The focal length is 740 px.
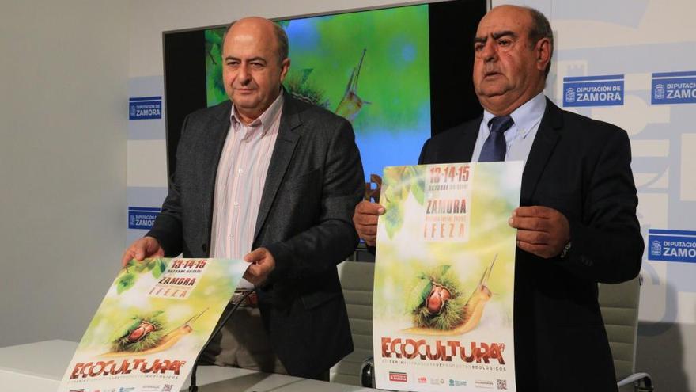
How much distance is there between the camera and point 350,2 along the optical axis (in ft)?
14.2

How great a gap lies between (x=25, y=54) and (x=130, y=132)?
99cm

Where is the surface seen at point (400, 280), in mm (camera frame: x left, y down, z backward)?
(-114, 184, -1610)

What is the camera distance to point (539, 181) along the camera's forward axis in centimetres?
180

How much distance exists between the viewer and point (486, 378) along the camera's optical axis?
1466 millimetres

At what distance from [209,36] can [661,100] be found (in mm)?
2642

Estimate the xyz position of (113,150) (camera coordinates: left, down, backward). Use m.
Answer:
(1.60, -0.31, -5.08)

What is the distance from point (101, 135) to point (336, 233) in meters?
3.35

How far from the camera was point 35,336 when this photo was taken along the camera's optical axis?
14.7 ft

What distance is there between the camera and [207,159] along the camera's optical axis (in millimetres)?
2232

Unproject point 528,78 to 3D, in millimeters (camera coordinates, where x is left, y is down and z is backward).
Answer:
(-463, -300, -1901)

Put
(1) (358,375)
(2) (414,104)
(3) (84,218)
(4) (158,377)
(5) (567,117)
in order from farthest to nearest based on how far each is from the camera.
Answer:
1. (3) (84,218)
2. (2) (414,104)
3. (1) (358,375)
4. (5) (567,117)
5. (4) (158,377)

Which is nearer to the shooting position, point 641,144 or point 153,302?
point 153,302

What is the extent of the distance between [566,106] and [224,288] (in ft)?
8.53

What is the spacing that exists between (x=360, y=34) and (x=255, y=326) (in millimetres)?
2462

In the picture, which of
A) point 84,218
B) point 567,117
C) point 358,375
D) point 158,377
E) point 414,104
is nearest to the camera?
point 158,377

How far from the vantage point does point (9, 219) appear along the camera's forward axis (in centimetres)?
425

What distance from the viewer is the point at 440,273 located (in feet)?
5.16

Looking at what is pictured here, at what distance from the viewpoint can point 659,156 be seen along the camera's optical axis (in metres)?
3.57

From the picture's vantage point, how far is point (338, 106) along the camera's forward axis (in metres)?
4.27

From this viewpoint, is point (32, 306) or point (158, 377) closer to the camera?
point (158, 377)

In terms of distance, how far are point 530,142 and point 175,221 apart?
109 cm
